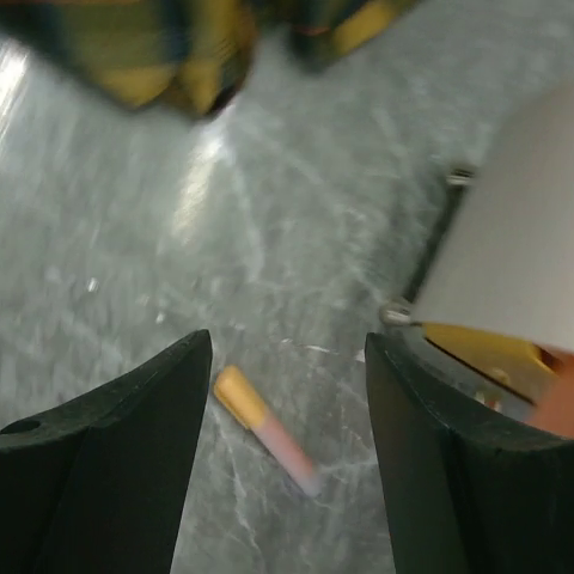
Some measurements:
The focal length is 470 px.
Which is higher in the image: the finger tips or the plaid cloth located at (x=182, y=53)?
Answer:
The plaid cloth located at (x=182, y=53).
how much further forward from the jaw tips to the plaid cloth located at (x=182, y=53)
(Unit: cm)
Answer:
Approx. 20.2 cm.
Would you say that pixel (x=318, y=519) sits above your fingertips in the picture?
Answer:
No.
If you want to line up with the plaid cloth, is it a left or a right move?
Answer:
Left.
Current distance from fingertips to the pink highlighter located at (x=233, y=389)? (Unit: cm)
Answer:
Approx. 19.0 cm.
